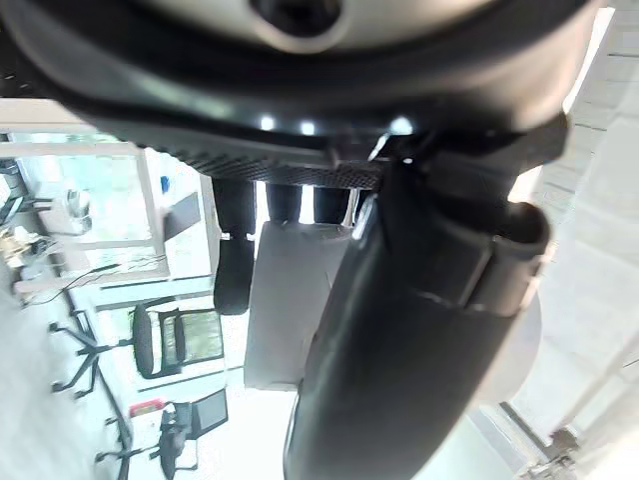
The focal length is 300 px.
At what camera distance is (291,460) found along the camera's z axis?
0.084 m

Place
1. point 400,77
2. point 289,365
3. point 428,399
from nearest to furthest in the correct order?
point 400,77 < point 428,399 < point 289,365

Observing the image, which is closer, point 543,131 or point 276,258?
point 543,131

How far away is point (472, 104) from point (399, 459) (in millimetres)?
80

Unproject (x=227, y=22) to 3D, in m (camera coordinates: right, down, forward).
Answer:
(-0.015, -0.033, 0.043)

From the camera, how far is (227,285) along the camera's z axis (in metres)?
0.128

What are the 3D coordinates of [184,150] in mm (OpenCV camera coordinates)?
(-30, -20, 61)

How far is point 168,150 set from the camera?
0.200ft

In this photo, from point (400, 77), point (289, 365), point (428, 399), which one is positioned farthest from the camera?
point (289, 365)

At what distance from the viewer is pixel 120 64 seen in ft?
0.147

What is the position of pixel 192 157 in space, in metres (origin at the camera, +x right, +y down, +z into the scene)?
(-0.031, -0.021, 0.066)

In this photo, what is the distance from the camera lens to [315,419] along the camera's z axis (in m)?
0.075

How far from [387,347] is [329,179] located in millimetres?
45

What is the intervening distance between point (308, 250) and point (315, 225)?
0.039 feet

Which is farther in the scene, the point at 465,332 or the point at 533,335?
the point at 533,335

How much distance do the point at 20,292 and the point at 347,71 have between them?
2.253 m

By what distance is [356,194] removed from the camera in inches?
4.84

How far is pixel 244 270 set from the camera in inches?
5.02

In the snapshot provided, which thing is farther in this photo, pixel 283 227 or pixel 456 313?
pixel 283 227

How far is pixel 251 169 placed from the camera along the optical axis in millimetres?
74

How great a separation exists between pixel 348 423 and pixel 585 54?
0.279 ft

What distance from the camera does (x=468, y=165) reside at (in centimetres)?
5.7

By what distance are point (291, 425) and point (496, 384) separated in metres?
0.075
